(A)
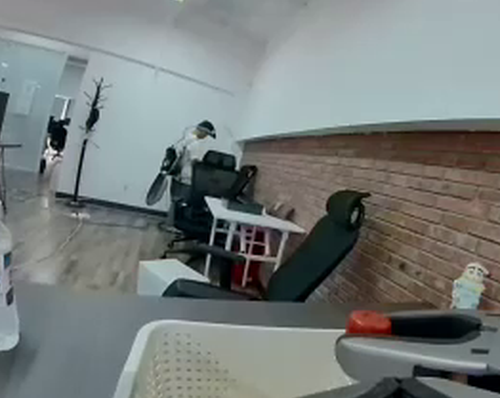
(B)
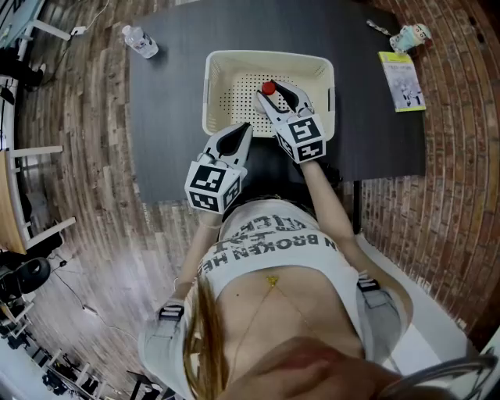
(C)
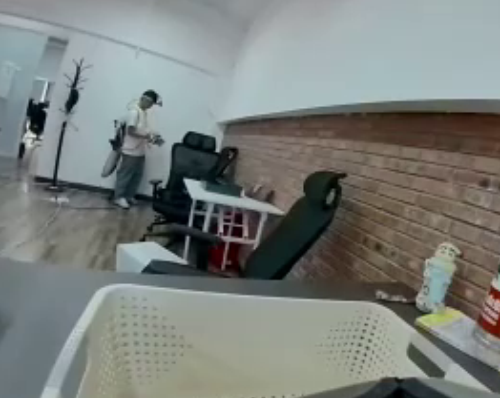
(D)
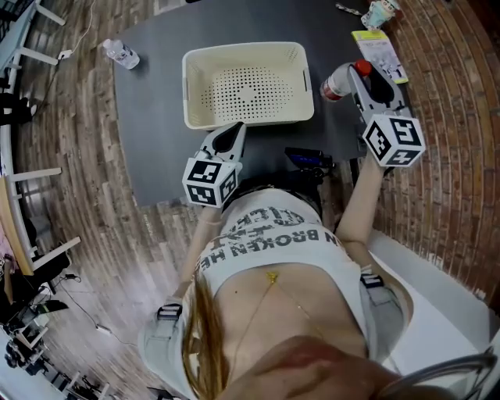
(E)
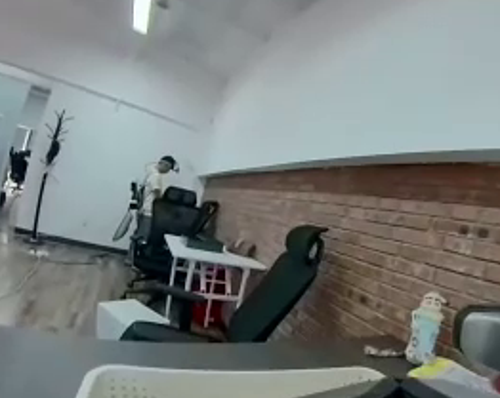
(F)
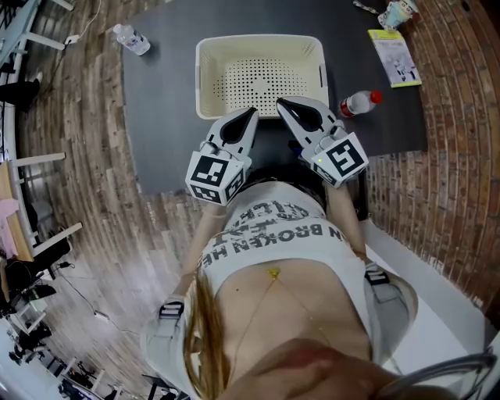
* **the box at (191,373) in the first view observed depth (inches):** 12.3
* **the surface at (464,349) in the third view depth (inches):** 19.1
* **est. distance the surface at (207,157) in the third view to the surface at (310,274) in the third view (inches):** 87.1
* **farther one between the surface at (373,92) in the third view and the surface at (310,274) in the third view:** surface at (310,274) in the third view
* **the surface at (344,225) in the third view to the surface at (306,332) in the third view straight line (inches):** 42.2
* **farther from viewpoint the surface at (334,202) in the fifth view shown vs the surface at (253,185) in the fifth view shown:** surface at (253,185) in the fifth view shown
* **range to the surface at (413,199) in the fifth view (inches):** 38.7
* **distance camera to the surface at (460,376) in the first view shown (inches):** 4.1
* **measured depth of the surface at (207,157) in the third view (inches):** 136.1
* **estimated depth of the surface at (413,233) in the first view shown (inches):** 40.5
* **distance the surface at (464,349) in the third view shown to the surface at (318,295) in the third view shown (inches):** 15.9
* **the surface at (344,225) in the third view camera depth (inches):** 53.7
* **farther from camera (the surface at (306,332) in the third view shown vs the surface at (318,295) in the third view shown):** surface at (318,295) in the third view shown
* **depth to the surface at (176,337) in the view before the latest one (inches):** 38.5
